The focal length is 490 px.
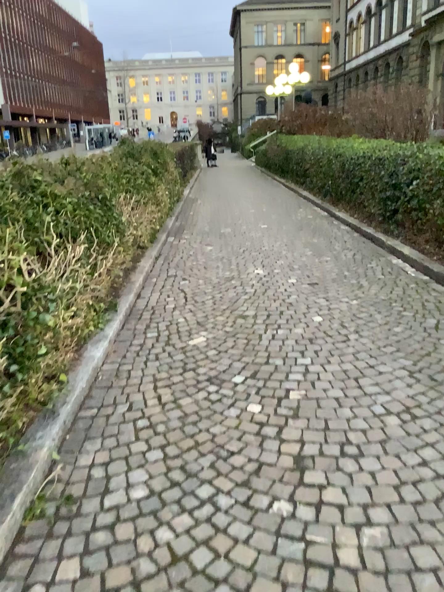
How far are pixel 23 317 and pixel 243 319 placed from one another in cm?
188

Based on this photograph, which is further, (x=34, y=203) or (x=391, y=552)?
(x=34, y=203)

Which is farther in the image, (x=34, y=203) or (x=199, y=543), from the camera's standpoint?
(x=34, y=203)

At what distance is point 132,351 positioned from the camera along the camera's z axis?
360cm

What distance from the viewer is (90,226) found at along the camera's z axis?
412cm

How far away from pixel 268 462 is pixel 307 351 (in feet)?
4.14

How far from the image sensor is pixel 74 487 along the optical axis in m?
2.17

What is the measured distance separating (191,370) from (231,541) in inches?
58.6

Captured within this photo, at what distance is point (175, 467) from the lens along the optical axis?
227 centimetres

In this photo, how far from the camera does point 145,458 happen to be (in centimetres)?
235

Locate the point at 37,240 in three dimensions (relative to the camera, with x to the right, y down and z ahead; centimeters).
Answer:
(-113, -30, 300)

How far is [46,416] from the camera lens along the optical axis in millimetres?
2627

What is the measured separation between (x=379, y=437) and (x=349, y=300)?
2.07 metres

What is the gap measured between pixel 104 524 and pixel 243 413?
97 centimetres

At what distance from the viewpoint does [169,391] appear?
2979 mm

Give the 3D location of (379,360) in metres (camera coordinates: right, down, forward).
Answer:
(1.04, 0.47, 3.21)

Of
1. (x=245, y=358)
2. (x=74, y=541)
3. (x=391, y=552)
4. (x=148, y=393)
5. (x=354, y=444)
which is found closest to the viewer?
(x=391, y=552)

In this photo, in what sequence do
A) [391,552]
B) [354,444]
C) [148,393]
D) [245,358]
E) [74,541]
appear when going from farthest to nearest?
[245,358] > [148,393] > [354,444] > [74,541] > [391,552]

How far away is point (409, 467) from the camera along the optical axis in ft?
7.15

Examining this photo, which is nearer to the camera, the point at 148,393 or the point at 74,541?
the point at 74,541

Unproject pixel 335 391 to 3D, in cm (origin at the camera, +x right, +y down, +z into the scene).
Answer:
(67, 59, 286)

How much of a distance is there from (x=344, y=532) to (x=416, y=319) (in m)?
2.41

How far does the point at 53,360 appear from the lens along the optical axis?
2.88 m
